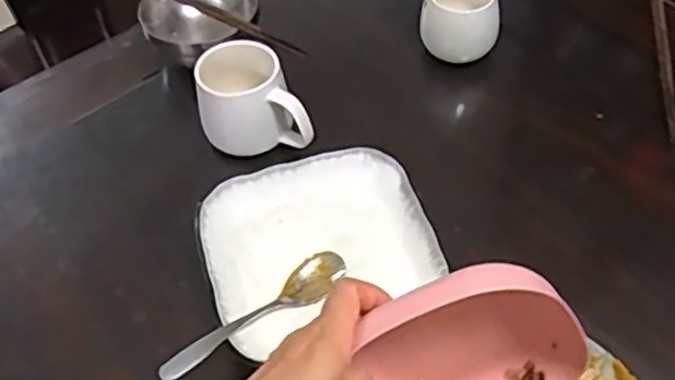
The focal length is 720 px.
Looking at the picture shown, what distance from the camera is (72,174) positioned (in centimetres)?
75.5

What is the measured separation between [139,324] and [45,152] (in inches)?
9.52

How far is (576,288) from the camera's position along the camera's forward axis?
0.626 meters

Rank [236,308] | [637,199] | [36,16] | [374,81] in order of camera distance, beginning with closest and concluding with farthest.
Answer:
1. [236,308]
2. [637,199]
3. [374,81]
4. [36,16]

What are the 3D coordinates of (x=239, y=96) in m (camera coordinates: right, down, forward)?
(-0.092, -0.089, 0.695)

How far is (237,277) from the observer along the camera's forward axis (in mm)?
653

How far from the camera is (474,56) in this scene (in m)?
0.819

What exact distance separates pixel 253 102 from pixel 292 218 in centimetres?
11.8

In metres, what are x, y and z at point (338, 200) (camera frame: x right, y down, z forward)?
(0.001, 0.010, 0.690)

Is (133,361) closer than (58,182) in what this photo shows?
Yes

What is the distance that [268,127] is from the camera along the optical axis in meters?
0.726

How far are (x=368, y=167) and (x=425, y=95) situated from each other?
200 millimetres

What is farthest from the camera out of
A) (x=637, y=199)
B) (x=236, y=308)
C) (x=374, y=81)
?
(x=374, y=81)

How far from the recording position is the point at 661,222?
68.2cm

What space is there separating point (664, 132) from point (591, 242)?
0.183 metres

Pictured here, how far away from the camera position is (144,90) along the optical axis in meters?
0.831

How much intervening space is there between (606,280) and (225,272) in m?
0.339

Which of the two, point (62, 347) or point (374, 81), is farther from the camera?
point (374, 81)

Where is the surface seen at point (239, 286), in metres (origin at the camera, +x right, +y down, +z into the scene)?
(-0.085, 0.084, 0.646)

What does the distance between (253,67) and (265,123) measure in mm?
58

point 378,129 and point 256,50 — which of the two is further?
point 378,129

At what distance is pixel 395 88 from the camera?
0.838 meters

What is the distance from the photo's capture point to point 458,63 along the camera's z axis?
83.4 centimetres
